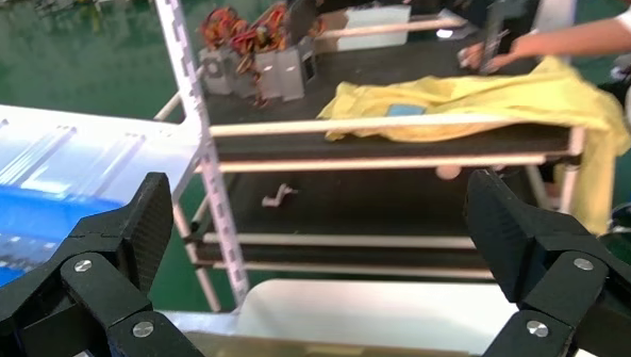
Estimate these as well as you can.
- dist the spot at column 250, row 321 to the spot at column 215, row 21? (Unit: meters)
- 0.96 metres
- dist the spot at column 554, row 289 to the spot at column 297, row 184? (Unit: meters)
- 1.61 metres
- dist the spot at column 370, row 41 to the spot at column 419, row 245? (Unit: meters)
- 0.81 metres
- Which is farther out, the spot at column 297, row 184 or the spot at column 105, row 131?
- the spot at column 297, row 184
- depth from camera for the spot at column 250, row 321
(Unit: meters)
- 0.75 metres
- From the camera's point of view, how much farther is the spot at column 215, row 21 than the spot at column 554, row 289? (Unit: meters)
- 1.27 metres
